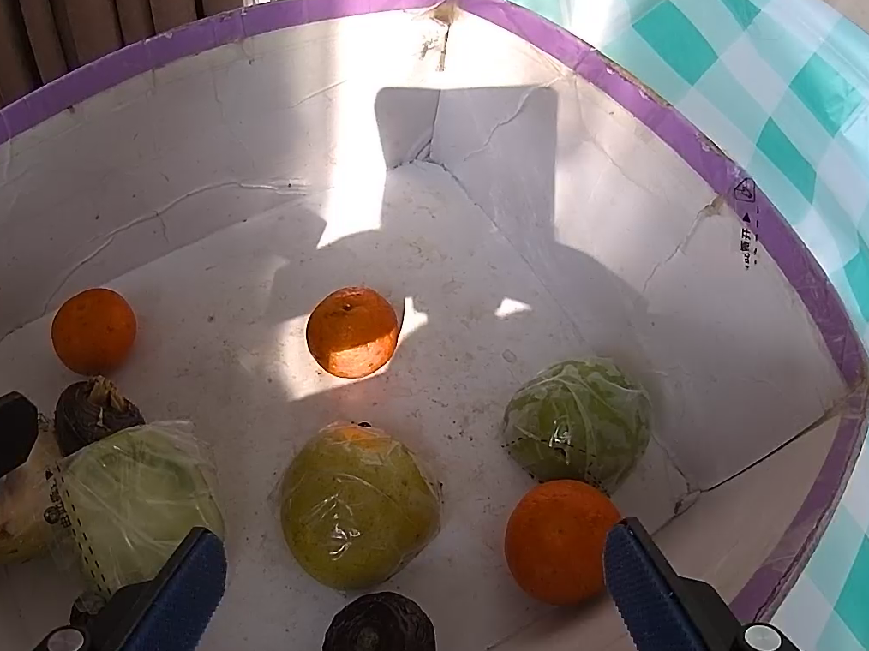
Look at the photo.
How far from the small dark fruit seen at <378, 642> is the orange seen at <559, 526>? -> Estimated: 7 cm.
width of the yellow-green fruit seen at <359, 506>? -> That'd be about 6 cm.
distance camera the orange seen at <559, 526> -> Roughly 17 cm from the viewpoint.
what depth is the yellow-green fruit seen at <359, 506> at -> I'd say 18 cm.
